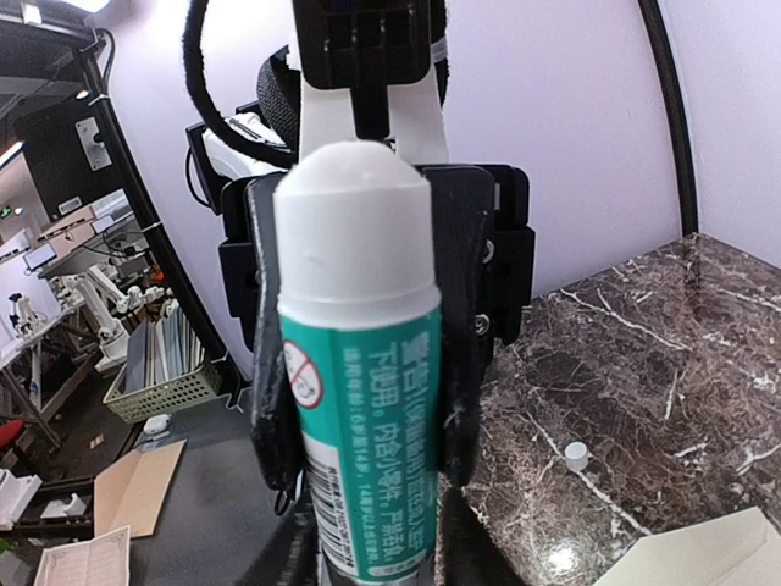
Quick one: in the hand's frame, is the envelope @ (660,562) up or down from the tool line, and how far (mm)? 224 down
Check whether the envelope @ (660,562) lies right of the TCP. Yes.
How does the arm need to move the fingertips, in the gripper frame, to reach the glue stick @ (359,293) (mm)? 3 left / 66 up / 17 back
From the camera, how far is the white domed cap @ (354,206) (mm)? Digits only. 48
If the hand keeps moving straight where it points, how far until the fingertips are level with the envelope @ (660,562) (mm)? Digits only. 65
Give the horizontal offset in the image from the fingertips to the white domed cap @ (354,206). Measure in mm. 3 left
